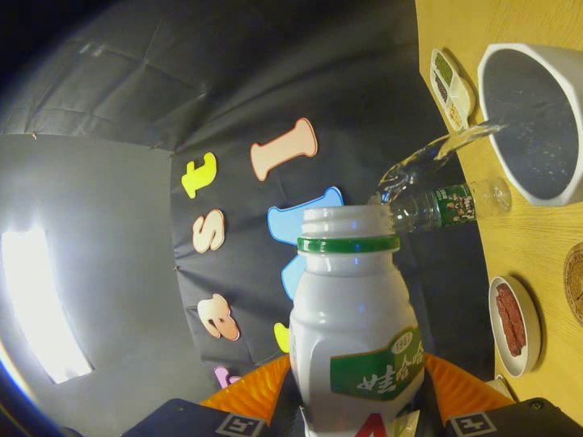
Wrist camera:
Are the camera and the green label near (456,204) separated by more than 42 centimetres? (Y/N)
N
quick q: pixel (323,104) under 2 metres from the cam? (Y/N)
Y
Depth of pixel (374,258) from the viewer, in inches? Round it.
Estimated at 3 inches.
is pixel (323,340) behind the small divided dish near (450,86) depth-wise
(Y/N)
N
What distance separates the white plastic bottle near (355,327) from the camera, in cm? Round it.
That's 8 centimetres.
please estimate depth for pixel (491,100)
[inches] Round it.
Somewhere near 4 inches.
